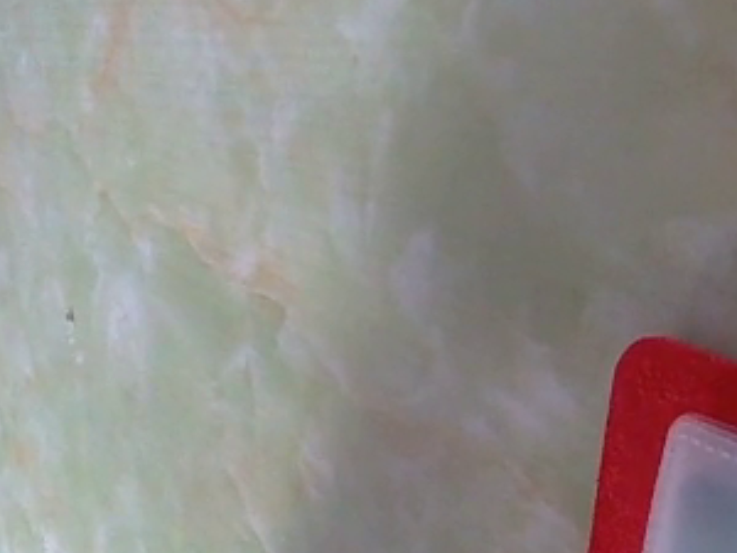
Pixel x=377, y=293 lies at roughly 16.2 cm from the camera.
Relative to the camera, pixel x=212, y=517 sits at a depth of 22.8 cm.
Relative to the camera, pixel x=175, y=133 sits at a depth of 21.5 cm.
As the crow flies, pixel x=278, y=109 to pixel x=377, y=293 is 4.1 cm.
